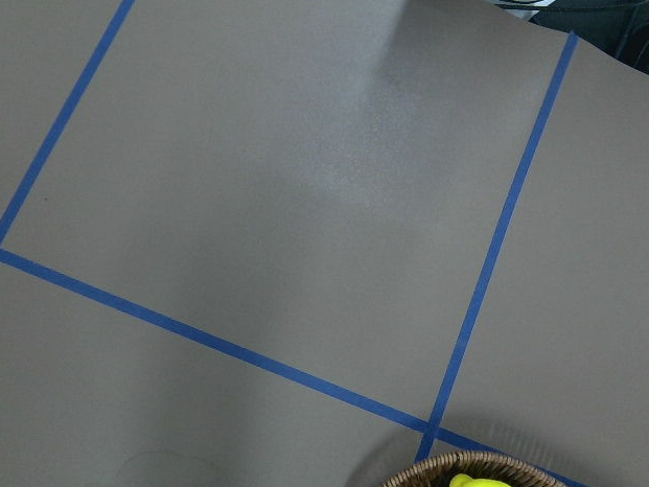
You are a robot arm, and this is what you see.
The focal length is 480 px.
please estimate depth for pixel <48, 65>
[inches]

roughly 16.8 in

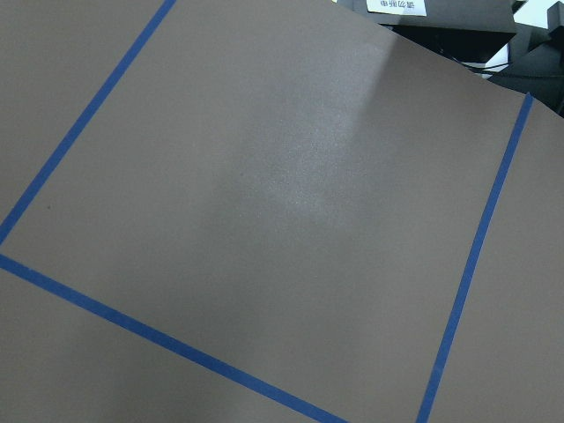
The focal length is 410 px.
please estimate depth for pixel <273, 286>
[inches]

roughly 14.6 in

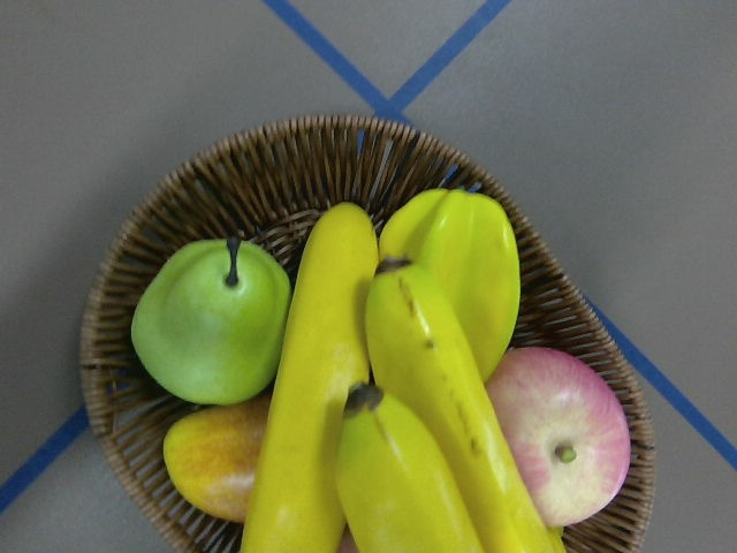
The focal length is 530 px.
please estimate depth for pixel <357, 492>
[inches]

roughly 6.3 in

